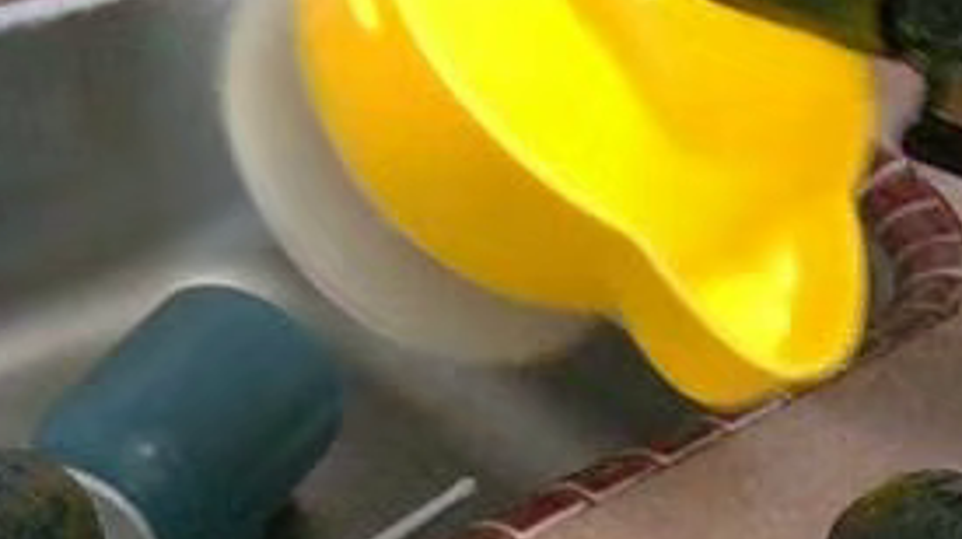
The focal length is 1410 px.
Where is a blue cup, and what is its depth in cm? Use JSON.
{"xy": [208, 414], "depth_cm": 44.0}
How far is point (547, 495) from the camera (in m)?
0.259
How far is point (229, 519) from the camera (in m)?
0.442
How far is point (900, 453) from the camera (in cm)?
27.5
